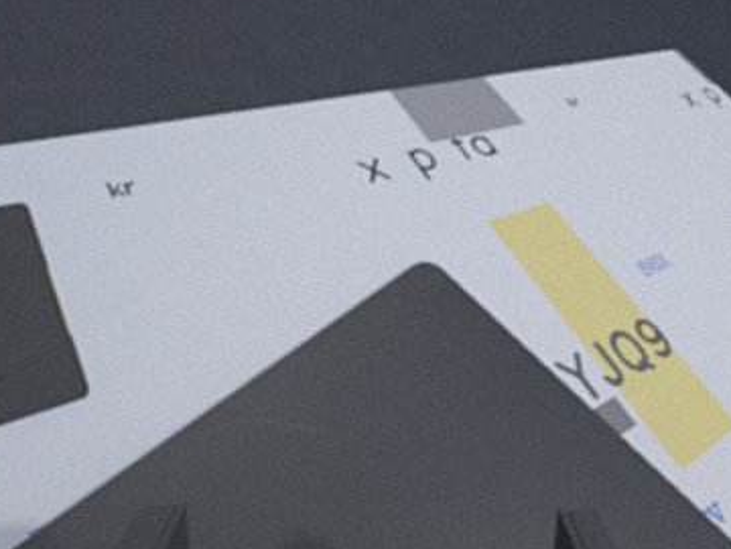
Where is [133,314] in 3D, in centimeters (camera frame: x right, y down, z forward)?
(-8.3, 1.4, 22.8)

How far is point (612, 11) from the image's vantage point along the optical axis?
7.536ft

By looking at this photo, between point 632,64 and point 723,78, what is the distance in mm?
2171

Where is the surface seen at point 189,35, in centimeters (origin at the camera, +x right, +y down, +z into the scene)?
(-42.2, -57.5, 151.5)

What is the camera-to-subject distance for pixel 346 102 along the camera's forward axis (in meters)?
0.333

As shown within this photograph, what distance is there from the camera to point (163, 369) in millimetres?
219

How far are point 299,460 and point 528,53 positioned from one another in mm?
1949

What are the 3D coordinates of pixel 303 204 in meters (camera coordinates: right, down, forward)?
(-0.028, -0.032, 0.281)

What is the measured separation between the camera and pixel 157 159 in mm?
274

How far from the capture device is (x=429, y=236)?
0.291 m

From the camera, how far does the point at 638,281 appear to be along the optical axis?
31.2 centimetres

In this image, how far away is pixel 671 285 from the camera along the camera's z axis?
0.317 metres

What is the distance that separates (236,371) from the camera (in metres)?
0.226

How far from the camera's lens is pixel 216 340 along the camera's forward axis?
0.231 metres
